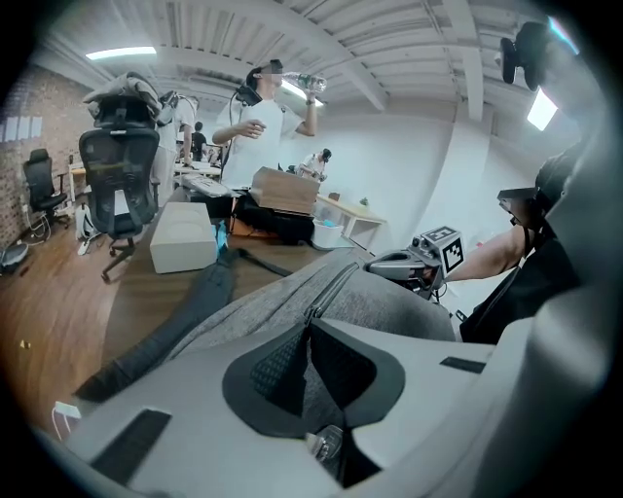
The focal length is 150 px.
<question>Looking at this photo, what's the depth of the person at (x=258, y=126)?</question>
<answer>23.3 in.</answer>
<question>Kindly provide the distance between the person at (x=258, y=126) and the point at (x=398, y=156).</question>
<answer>102.1 in.</answer>
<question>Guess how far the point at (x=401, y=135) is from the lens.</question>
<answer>78.8 in.</answer>
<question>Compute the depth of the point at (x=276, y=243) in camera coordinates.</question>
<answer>18.3 in.</answer>
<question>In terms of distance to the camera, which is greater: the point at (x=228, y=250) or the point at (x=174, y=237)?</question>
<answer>The point at (x=228, y=250).</answer>
